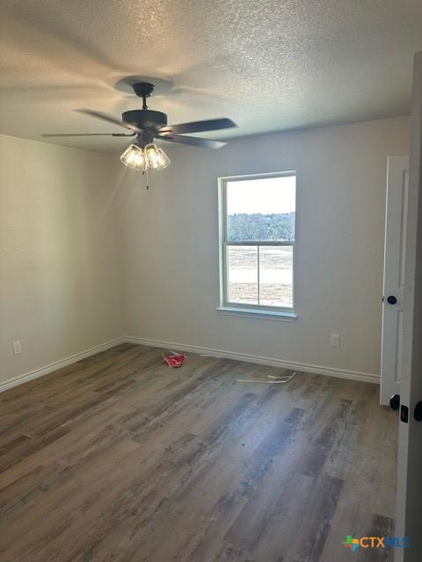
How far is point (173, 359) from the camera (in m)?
4.305
